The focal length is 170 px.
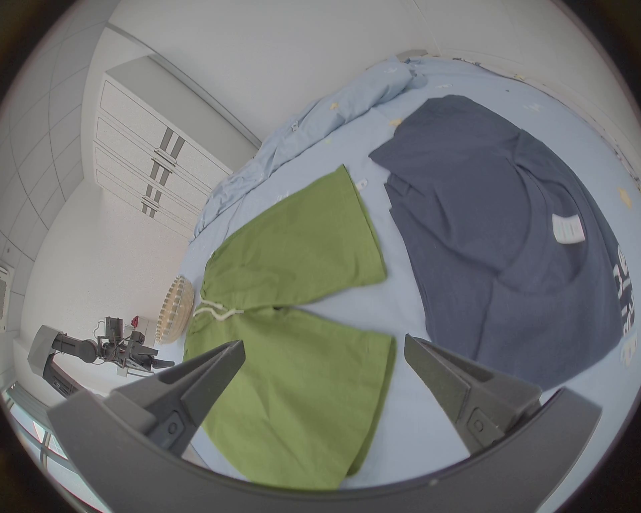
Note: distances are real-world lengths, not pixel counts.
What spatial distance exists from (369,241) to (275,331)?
0.554 feet

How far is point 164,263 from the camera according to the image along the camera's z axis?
1947 millimetres

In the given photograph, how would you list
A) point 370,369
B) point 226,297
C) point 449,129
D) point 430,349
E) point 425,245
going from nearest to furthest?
point 430,349 < point 370,369 < point 425,245 < point 449,129 < point 226,297

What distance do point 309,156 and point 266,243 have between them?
316mm

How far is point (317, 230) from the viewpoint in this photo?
0.925ft

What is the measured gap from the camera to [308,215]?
0.318 meters

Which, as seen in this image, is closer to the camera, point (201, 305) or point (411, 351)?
point (411, 351)

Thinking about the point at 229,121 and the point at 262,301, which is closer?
the point at 262,301

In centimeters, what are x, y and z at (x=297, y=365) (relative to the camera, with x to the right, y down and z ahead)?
(-2.5, 12.4, 17.8)

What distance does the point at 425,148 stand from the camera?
212 mm

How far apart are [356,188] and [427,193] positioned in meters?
0.127

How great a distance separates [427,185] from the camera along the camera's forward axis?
189 mm

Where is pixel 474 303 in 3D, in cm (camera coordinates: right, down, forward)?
(13.0, 3.9, 11.1)

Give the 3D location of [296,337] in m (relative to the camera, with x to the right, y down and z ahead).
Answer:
(-0.028, 0.097, 0.195)

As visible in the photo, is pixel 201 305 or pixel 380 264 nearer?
pixel 380 264

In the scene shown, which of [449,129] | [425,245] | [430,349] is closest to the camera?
[430,349]

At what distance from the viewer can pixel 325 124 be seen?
472 millimetres

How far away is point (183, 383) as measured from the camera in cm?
4.3

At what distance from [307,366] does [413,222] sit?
204 millimetres

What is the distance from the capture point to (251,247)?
0.382 m

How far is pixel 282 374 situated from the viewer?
18.3cm

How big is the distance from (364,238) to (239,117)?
1793 mm

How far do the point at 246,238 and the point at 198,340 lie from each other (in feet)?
0.933
